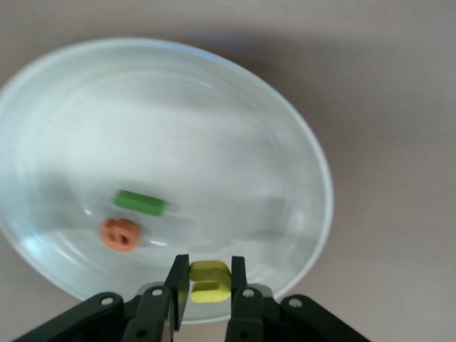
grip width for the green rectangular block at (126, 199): 0.4 inches.
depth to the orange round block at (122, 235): 7.4 inches.
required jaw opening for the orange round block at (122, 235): 1.0 inches.
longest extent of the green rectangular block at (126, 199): 1.2 inches.
